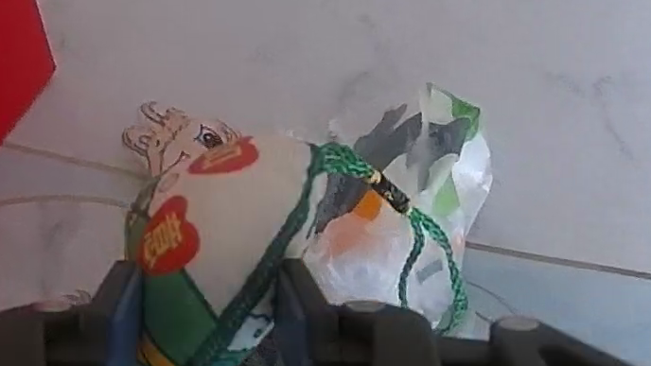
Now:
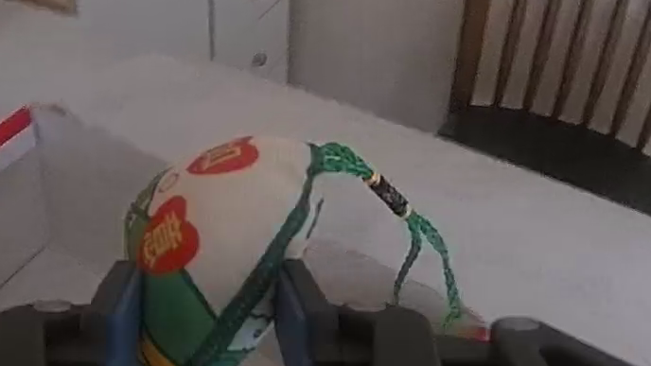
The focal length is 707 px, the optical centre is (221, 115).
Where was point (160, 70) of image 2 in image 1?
out of view
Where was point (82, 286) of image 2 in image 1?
out of view
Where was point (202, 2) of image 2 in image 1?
out of view
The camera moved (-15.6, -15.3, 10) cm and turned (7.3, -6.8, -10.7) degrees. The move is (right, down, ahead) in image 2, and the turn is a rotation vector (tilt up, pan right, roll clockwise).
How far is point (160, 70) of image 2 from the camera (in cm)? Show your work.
Same point in image 1: out of view, so can't triangulate
Depth ≈ 58.9 cm
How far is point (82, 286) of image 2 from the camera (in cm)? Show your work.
Same point in image 1: out of view, so can't triangulate
Depth ≈ 40.9 cm
